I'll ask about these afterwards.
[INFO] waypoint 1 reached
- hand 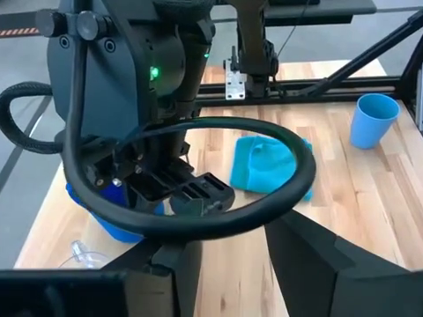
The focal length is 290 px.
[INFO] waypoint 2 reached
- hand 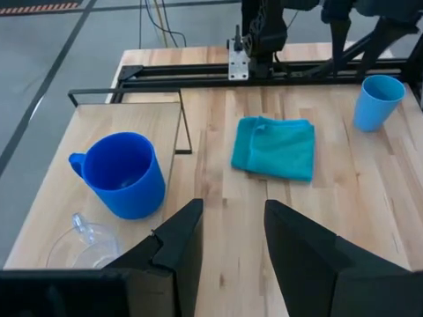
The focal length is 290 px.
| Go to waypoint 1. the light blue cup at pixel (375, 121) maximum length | 119 mm |
